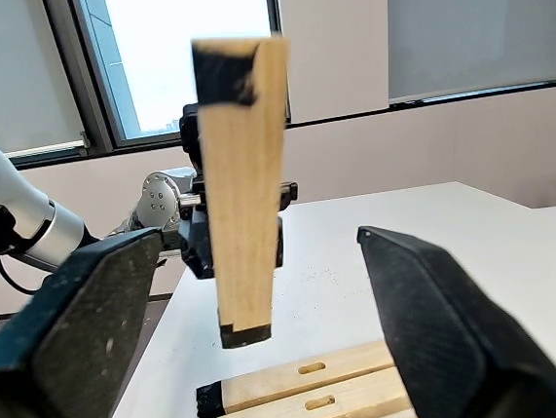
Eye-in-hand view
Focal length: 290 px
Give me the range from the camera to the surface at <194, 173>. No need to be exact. approximately 29 cm
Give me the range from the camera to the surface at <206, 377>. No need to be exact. approximately 35 cm
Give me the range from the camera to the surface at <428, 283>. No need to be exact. approximately 6 cm
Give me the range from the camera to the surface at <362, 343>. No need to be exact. approximately 37 cm
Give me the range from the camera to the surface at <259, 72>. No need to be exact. approximately 8 cm
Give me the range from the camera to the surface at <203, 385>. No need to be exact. approximately 34 cm
